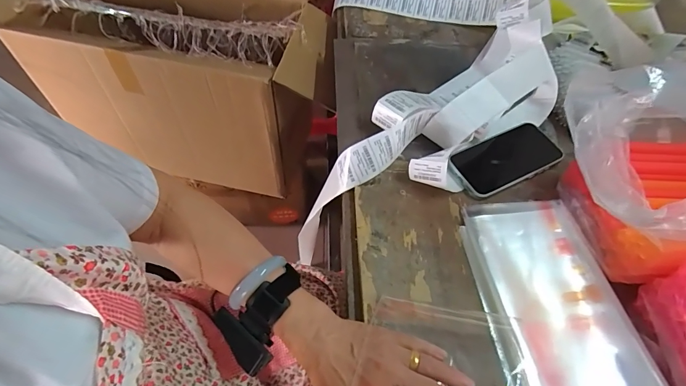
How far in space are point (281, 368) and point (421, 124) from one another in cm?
36.8

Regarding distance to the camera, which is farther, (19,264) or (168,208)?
(168,208)

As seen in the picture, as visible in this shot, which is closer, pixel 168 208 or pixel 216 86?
pixel 168 208

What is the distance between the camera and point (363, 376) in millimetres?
324

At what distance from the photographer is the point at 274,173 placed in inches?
33.87

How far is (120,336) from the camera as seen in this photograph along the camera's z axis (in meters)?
0.222

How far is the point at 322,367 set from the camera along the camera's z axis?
1.106 ft

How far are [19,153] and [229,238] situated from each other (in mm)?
192

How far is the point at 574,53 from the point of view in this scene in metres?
0.582

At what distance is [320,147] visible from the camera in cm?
148.4

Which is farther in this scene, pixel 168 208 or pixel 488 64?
pixel 488 64

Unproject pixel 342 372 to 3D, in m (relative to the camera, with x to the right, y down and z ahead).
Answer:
(0.000, 0.162, 0.329)

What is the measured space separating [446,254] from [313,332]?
18.6 cm

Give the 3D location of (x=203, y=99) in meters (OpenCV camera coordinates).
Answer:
(-0.271, -0.182, 0.713)

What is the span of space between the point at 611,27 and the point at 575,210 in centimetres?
38.8

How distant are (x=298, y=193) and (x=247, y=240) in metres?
0.751

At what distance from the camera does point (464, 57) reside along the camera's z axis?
0.665 metres

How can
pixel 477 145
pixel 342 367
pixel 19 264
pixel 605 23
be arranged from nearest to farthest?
pixel 19 264, pixel 342 367, pixel 477 145, pixel 605 23

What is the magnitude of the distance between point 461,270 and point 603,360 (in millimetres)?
181

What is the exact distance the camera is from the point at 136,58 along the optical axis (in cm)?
65.8

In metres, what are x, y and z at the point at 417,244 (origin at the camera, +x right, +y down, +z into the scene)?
(0.090, 0.062, 0.440)

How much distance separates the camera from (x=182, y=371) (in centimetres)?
34.4

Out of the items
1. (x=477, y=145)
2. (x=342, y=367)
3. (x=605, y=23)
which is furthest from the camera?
(x=605, y=23)
